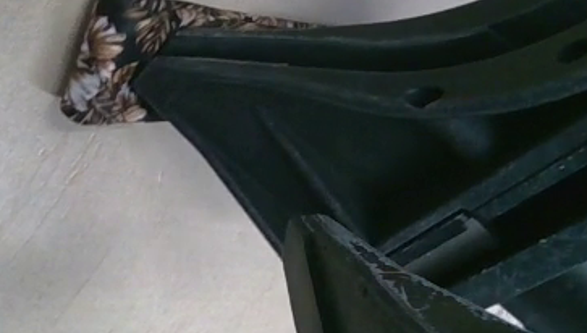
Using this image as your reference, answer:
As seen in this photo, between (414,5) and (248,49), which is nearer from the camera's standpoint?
(248,49)

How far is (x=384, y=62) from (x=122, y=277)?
0.120 meters

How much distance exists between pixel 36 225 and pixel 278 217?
0.244 ft

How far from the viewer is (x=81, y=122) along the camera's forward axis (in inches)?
7.90

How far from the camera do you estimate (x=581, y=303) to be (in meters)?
0.188

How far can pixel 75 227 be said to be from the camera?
21.8 centimetres

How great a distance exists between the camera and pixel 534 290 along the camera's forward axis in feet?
0.619

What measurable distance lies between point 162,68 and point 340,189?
0.058 m

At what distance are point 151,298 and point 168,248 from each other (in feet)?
0.069

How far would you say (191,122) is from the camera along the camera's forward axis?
0.642ft

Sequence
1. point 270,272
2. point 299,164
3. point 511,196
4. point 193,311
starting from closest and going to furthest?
point 511,196 → point 299,164 → point 193,311 → point 270,272

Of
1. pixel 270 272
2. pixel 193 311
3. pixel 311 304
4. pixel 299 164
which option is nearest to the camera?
pixel 311 304

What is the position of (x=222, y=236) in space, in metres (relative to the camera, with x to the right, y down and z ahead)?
(-0.029, 0.028, 0.278)

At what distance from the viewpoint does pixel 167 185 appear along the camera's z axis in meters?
0.242

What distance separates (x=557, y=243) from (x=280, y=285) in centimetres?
17.2

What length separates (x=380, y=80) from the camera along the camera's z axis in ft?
0.582

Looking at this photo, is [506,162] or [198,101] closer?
[506,162]

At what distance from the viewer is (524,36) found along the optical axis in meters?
0.185

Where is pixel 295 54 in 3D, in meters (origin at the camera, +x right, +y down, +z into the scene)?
(0.000, -0.032, 0.197)

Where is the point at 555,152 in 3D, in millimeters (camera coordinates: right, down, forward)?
(55, -3, 161)

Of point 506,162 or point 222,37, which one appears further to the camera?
point 222,37

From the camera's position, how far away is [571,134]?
0.158m

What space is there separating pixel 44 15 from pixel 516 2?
124 mm
